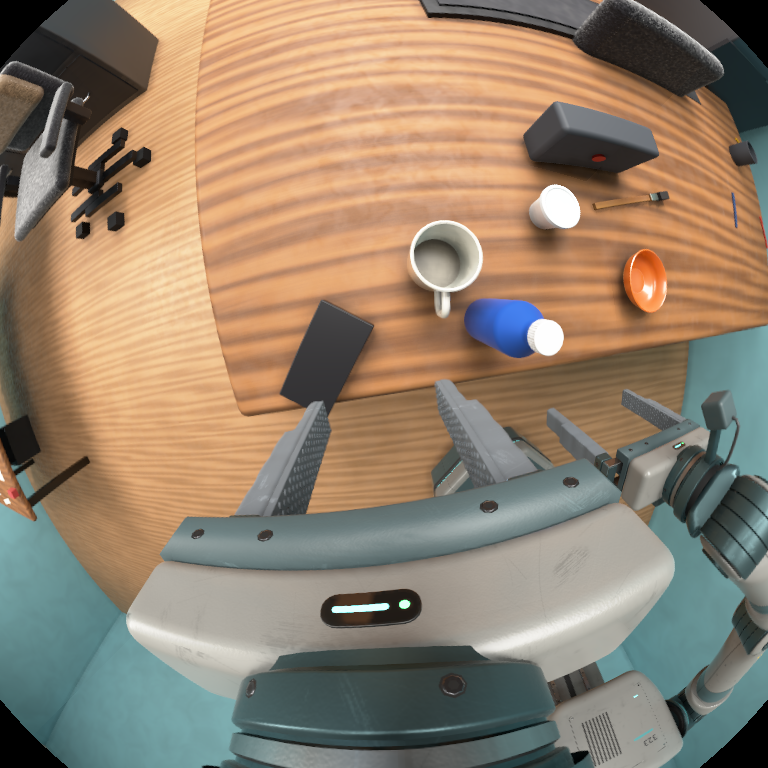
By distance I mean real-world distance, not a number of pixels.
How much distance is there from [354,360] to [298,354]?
89 mm

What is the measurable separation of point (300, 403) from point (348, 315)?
0.163 meters

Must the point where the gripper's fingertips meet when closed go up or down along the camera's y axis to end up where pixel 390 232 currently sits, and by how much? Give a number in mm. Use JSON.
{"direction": "up", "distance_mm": 246}

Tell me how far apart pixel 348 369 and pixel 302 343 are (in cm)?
8.2

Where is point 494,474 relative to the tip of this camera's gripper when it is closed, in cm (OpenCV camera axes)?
(4.0, 1.5, -11.3)

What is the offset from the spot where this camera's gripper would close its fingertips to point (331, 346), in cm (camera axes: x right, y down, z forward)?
(-7.8, -7.3, 24.0)

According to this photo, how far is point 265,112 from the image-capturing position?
34.5 centimetres

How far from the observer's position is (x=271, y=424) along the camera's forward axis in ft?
4.329

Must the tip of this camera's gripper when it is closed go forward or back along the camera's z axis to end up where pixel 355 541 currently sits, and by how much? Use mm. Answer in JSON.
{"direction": "back", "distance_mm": 144}

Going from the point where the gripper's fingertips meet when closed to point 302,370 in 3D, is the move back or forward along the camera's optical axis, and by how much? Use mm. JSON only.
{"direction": "forward", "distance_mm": 252}

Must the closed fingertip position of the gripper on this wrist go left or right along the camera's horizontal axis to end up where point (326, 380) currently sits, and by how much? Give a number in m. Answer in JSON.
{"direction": "left", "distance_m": 0.088}

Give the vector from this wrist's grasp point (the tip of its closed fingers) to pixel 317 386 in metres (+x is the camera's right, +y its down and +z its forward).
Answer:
(-0.104, -0.012, 0.259)

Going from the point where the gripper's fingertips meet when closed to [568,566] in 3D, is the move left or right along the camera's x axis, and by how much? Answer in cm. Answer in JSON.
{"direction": "right", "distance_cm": 3.7}

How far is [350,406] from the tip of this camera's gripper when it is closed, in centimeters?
109.3

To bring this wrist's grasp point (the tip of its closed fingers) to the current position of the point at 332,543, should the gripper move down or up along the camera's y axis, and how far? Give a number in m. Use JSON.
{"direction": "down", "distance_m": 0.022}

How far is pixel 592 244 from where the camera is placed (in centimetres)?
40.6

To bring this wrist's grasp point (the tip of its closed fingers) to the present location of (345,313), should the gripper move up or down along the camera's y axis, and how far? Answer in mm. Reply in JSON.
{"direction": "up", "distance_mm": 121}

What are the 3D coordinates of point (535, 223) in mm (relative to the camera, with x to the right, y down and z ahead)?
(247, -261, 396)

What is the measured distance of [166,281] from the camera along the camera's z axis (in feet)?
3.683

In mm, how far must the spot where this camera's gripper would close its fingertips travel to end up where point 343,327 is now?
260
